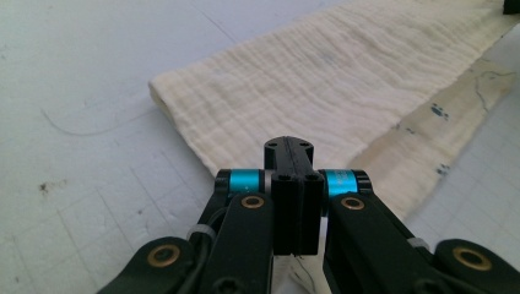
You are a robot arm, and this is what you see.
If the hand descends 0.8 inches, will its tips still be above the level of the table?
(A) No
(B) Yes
(B) Yes
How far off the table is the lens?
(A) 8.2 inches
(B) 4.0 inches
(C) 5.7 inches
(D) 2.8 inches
(C) 5.7 inches
